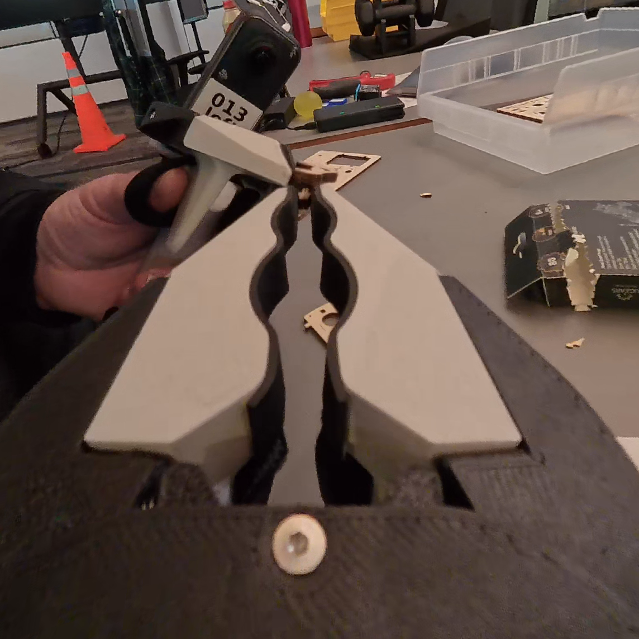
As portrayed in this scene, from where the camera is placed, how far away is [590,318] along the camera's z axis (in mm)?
273

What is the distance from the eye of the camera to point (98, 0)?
2781 millimetres

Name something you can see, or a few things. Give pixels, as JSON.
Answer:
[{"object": "clear bin", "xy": [581, 92]}]

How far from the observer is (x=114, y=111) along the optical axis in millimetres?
4085

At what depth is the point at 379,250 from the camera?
0.334 feet

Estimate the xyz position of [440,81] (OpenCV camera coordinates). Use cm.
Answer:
(15.5, -30.2, 52.6)

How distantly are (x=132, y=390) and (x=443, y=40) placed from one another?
1.20 meters

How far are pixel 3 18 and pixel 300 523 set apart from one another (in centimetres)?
411.5

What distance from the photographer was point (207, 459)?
0.07 meters

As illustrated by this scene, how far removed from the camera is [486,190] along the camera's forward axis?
41.4cm

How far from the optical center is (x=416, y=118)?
0.60 meters

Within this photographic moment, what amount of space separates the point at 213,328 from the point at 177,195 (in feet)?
0.44

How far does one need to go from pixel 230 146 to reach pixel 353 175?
34.2cm

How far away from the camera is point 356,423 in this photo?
0.246ft

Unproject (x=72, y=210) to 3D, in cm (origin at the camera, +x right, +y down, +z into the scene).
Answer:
(-13.2, -6.0, 23.1)
